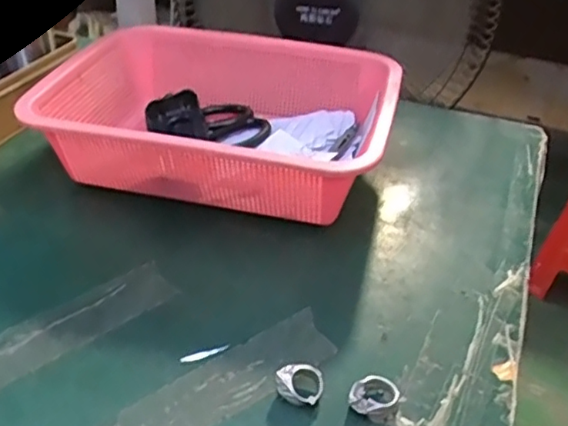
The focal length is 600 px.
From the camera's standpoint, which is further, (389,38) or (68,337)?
(389,38)

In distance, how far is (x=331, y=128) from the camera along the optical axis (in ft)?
1.847

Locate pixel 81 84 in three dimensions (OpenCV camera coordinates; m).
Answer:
(-0.186, -0.119, 0.553)

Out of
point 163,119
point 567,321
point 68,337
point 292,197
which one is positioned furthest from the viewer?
point 567,321

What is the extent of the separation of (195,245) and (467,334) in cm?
21.2

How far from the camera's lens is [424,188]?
543 millimetres

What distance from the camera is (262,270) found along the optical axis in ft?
1.493

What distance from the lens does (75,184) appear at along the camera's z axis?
1.744 feet

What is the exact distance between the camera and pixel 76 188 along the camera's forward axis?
531mm

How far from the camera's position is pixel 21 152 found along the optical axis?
563mm

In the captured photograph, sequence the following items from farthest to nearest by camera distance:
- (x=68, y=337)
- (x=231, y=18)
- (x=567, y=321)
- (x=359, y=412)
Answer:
(x=567, y=321)
(x=231, y=18)
(x=68, y=337)
(x=359, y=412)

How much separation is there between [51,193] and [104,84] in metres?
0.131

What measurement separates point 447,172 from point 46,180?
371 mm

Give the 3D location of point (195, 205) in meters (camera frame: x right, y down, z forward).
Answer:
(-0.076, -0.006, 0.510)

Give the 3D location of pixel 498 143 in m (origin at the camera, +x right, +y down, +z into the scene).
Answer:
(0.219, -0.071, 0.611)

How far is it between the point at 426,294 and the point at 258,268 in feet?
0.414

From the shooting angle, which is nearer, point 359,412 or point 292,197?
point 359,412

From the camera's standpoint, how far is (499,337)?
410 mm

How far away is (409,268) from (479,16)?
1.272 ft

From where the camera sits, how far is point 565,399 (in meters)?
1.189

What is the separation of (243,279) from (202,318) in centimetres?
4.8

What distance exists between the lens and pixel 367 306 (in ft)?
1.404

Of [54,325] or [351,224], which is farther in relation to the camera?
[351,224]
